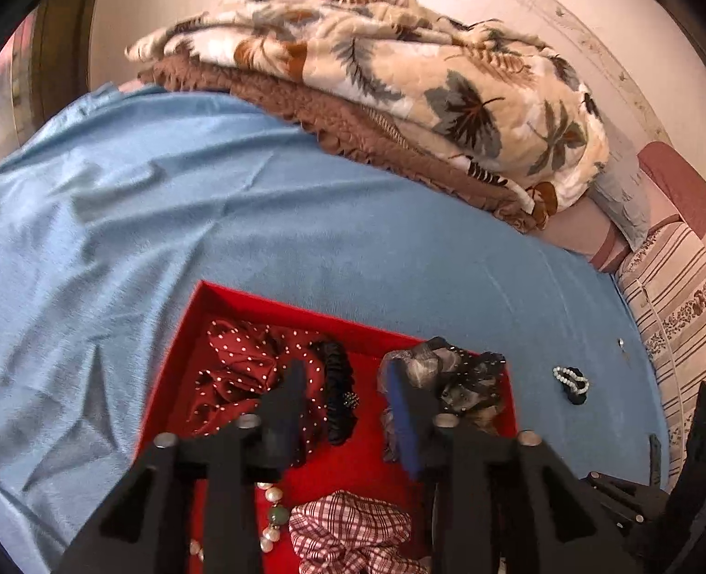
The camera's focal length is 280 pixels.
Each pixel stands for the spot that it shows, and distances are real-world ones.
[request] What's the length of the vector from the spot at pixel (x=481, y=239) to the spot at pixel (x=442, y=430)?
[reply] Just about 14.3 inches.
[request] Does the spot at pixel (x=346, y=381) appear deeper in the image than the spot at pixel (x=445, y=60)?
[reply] No
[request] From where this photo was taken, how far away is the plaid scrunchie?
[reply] I'd estimate 3.9 inches.
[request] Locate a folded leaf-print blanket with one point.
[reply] (x=396, y=77)
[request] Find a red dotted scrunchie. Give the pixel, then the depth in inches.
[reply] (x=240, y=376), 5.2 inches
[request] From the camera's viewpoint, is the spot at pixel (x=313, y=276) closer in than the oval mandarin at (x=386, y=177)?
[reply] No oval mandarin in view, so I can't say.
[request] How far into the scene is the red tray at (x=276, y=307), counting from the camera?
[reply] 6.5 inches from the camera.
